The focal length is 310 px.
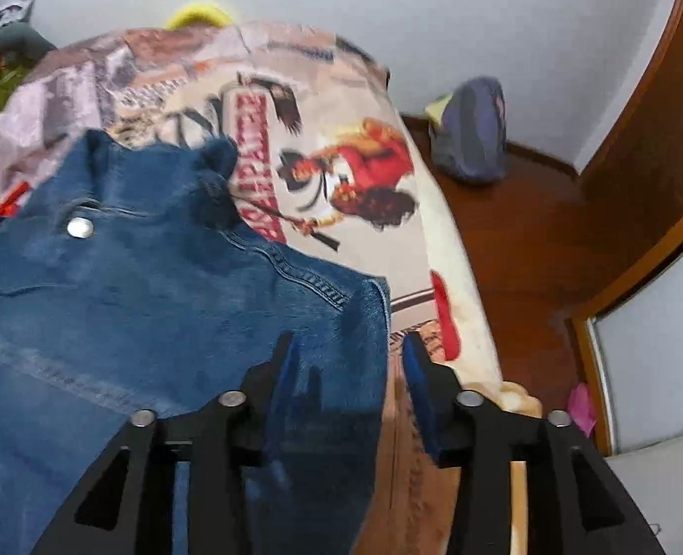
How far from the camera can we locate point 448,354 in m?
0.25

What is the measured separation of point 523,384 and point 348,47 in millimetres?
965

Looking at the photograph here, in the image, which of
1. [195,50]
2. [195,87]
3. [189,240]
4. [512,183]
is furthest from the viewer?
[512,183]

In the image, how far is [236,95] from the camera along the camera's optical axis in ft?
1.06

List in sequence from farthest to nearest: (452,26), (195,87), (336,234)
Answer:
(452,26) → (195,87) → (336,234)

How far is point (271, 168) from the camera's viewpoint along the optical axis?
0.33 meters

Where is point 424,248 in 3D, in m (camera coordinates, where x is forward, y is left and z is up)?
(0.289, -0.080, 0.028)

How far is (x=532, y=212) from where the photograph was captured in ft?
3.81

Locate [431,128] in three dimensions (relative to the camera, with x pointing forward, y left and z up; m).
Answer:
(1.177, -0.389, 0.645)

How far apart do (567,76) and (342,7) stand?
3.687 ft

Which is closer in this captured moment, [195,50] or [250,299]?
[250,299]

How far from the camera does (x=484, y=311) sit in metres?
0.86

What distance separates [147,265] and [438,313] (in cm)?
24.2

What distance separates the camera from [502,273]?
3.109ft

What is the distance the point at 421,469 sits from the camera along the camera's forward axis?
0.510ft

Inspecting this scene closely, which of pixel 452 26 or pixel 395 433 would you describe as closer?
pixel 395 433

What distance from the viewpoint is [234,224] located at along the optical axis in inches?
9.17

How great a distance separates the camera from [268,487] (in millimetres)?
129

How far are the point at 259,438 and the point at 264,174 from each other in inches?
12.05

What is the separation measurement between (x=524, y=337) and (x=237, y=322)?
0.92 metres

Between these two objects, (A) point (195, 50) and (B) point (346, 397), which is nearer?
(B) point (346, 397)

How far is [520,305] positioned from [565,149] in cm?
120.6

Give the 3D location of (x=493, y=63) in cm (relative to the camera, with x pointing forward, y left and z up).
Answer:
(98.8, -67.6, 94.5)
